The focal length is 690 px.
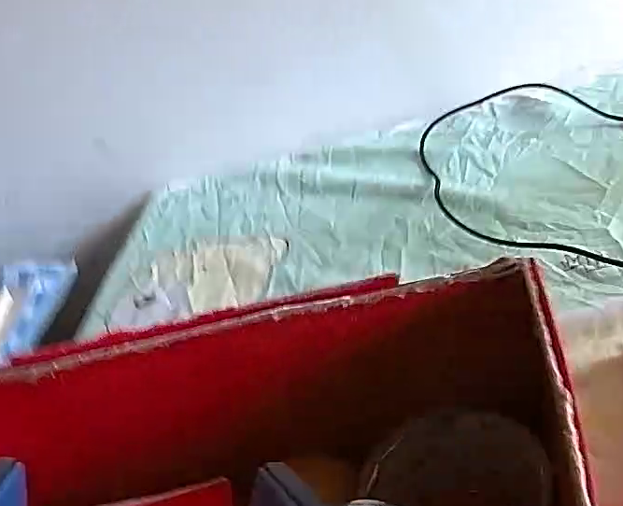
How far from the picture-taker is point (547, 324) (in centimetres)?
22.6

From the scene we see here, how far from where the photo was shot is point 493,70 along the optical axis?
64.0 cm

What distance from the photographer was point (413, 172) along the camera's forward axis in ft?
1.963

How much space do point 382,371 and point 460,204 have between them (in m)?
0.276

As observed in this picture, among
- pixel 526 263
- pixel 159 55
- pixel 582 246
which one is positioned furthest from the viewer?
pixel 159 55

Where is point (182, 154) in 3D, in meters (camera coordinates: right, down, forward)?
(-0.132, -0.103, 0.714)

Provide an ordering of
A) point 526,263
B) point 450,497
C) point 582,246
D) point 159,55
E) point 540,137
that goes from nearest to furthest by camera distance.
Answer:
1. point 526,263
2. point 450,497
3. point 582,246
4. point 540,137
5. point 159,55

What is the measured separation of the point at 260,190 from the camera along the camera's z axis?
25.99 inches

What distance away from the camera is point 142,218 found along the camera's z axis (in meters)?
0.703

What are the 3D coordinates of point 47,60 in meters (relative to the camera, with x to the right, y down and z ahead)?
(-0.262, -0.203, 0.661)

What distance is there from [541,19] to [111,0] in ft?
1.339

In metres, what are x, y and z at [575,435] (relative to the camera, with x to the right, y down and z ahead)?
(0.078, 0.050, 0.186)

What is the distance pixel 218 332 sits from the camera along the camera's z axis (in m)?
0.284

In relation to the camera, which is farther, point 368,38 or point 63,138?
point 63,138

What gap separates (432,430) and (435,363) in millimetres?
34

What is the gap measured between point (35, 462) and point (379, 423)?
187 mm

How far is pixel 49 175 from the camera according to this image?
736mm

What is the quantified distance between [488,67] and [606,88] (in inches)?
4.57

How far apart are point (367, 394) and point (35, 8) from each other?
0.540 m

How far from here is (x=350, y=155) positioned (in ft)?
2.163

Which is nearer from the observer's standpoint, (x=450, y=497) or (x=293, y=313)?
(x=293, y=313)

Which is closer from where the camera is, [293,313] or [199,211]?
[293,313]

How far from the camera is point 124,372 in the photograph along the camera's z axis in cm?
30.0
